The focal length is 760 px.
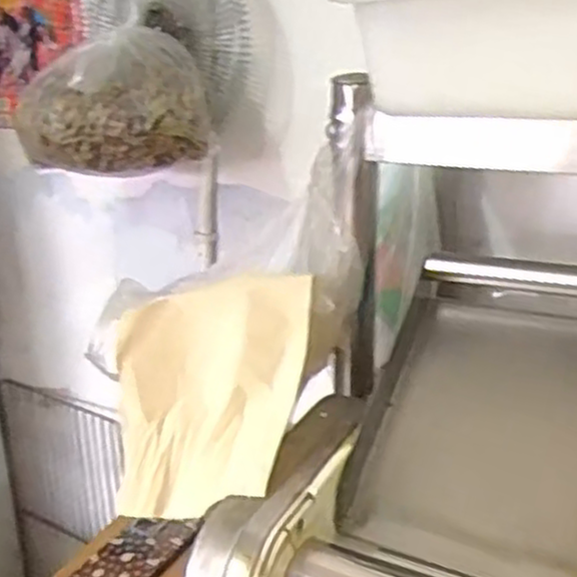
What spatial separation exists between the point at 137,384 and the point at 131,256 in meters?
0.67

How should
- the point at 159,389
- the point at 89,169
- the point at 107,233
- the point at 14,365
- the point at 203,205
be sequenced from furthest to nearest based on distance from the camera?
1. the point at 14,365
2. the point at 107,233
3. the point at 203,205
4. the point at 89,169
5. the point at 159,389

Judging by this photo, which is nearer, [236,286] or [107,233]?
[236,286]

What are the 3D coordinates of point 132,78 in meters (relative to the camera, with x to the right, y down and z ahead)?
(-0.175, -0.235, 0.845)

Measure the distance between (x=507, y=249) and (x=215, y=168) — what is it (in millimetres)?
391

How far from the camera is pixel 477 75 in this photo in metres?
0.52

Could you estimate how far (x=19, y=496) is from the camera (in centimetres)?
141.0

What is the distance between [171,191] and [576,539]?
2.468ft

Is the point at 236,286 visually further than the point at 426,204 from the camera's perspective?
No

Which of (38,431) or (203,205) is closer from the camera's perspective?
(203,205)

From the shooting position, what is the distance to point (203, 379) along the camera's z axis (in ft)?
1.83

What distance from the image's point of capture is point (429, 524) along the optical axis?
20.80 inches

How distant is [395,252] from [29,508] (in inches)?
39.22

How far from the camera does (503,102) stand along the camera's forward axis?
1.715ft

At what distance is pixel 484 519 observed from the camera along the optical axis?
0.52m

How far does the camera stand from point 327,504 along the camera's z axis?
19.91 inches

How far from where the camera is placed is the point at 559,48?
1.618 feet

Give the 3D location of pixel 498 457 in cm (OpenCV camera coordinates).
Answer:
(14.9, 12.0, 55.0)

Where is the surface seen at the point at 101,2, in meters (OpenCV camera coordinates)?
(-0.256, -0.392, 1.029)

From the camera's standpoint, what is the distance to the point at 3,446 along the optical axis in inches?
57.85

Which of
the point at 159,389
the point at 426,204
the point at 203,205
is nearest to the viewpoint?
the point at 159,389

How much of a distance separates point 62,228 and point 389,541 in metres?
0.90

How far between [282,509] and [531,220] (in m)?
0.51
